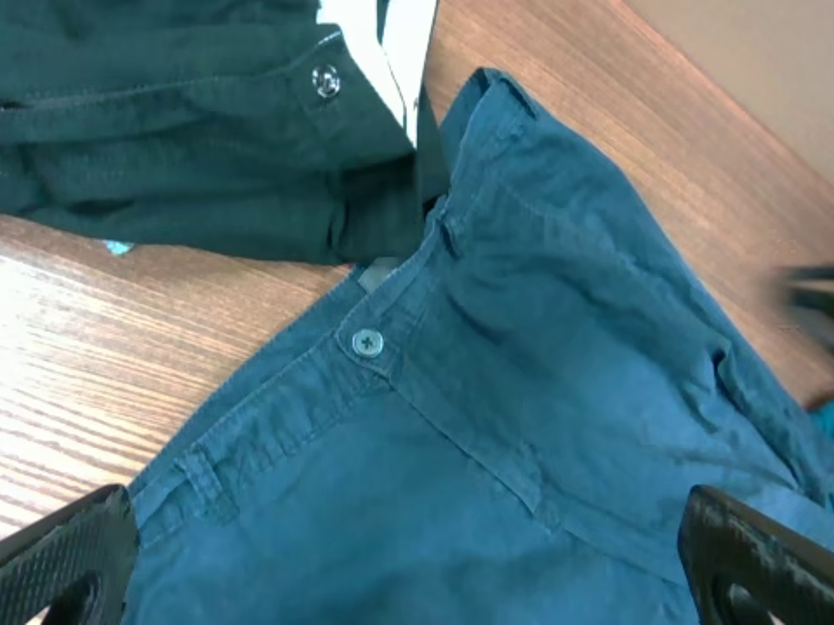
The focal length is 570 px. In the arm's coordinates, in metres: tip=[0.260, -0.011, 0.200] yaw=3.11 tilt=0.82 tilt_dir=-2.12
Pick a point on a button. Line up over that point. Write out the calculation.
Button: pixel (367, 341)
Spot straight below the gripper: (210, 468)
Gap right in the image ≈ 0.080 m
Gap up in the image ≈ 0.071 m
Image right, in the arm's axes = (cos(yaw), sin(yaw)) = (cos(3.11), sin(3.11)) = (-1.000, 0.032)
Image up, in the arm's axes = (-sin(yaw), cos(yaw)) = (-0.032, -1.000)
Move = gap right · image right + gap up · image up = 0.080 · (-1.000, 0.032) + 0.071 · (-0.032, -1.000) = (-0.082, -0.068) m
Goal = tip + move = (0.260, -0.011) + (-0.082, -0.068) = (0.178, -0.079) m
Distance to move = √((-0.082)² + (-0.068)²) = 0.107 m
Already lined up (within 0.02 m)? 0.107 ≥ 0.02, so no
